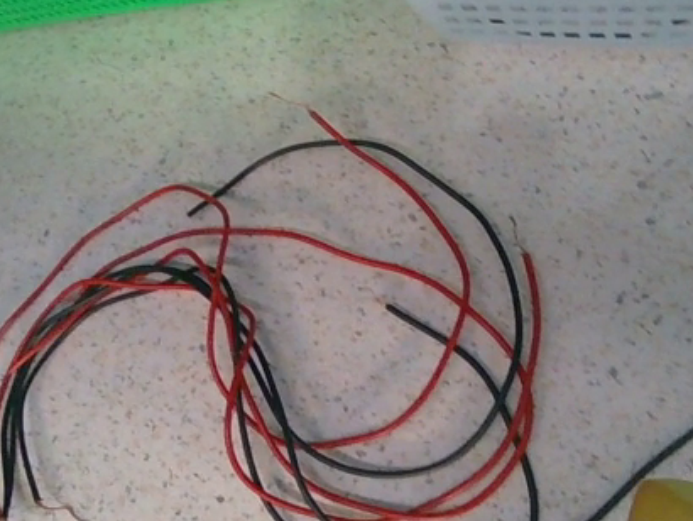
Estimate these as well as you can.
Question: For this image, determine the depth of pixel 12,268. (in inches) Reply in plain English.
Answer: It's about 15.2 in away.

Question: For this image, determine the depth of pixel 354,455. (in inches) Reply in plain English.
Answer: It's about 11.6 in away.

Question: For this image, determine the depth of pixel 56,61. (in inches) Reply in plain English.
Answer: It's about 17.1 in away.

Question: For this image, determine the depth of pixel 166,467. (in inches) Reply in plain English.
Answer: It's about 12.4 in away.

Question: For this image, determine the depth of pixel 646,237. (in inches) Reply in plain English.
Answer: It's about 11.5 in away.

